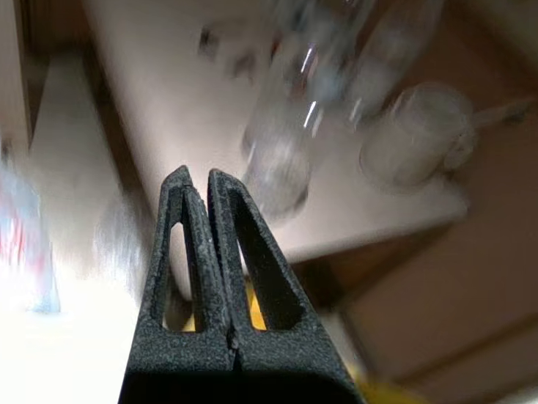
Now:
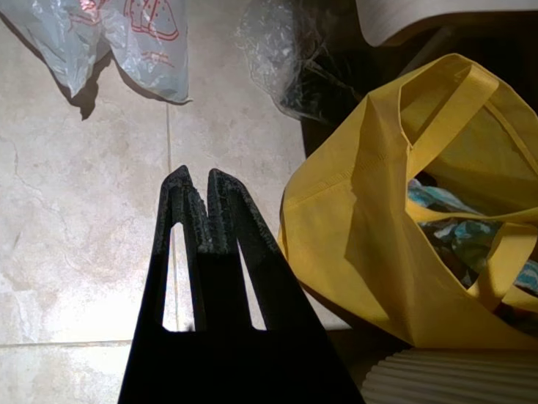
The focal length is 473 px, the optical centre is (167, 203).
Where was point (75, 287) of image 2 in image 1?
out of view
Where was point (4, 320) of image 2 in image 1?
out of view
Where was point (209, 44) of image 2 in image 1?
[72, 258]
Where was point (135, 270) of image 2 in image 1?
out of view
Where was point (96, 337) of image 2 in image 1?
out of view
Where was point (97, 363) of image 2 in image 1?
out of view
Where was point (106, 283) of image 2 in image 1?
out of view
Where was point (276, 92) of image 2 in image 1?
[136, 289]
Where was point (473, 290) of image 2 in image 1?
out of view
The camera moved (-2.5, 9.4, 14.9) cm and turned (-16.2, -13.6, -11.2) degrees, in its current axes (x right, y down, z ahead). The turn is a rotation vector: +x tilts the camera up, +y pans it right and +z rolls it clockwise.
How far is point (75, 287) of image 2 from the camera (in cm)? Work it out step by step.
In image 1: out of view, so can't triangulate
Depth by eye ≈ 67.6 cm
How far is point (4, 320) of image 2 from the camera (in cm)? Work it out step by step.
In image 1: out of view, so can't triangulate
Depth by eye ≈ 66.1 cm
